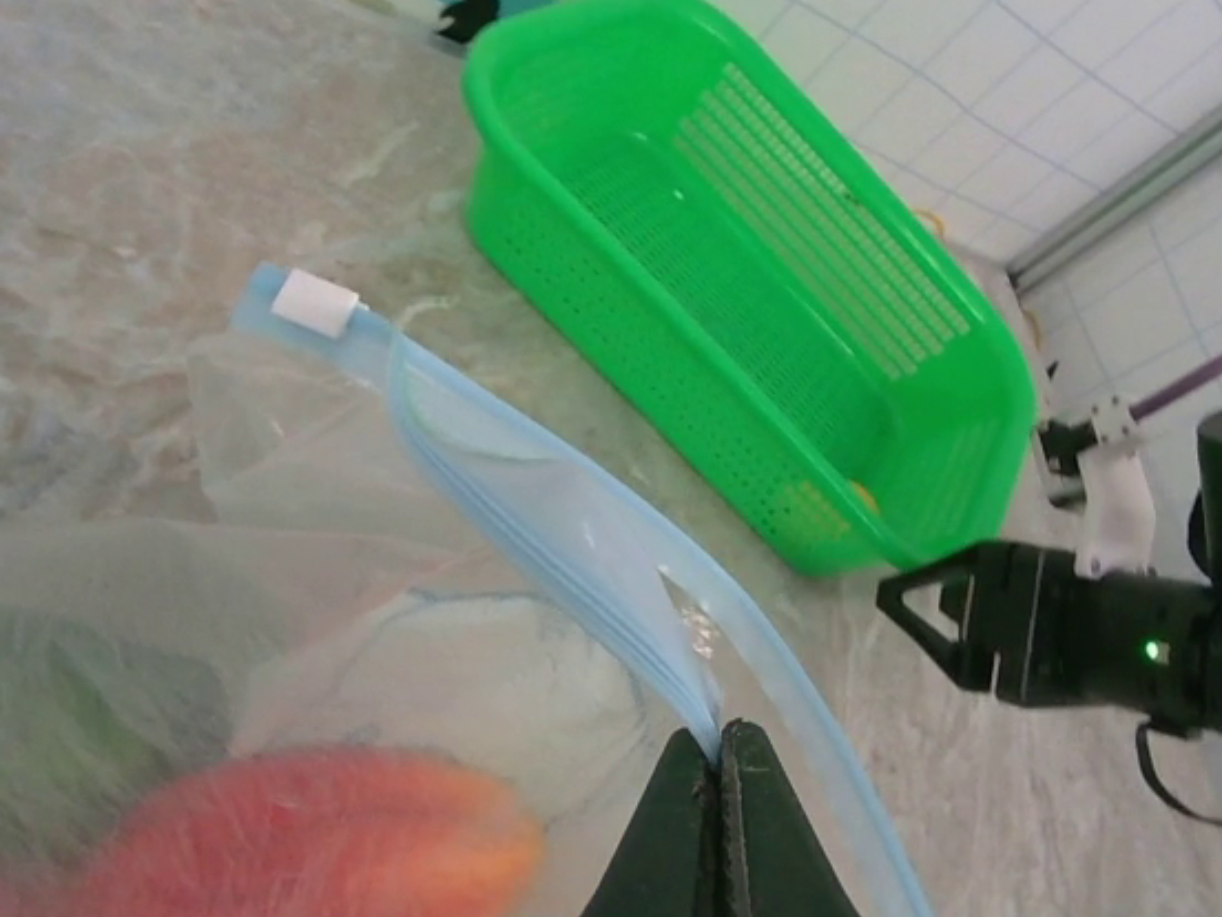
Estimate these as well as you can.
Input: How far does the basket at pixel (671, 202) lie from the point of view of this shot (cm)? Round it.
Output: approx. 60cm
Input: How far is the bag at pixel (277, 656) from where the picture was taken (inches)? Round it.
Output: approx. 13in
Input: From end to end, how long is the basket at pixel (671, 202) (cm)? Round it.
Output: approx. 38cm
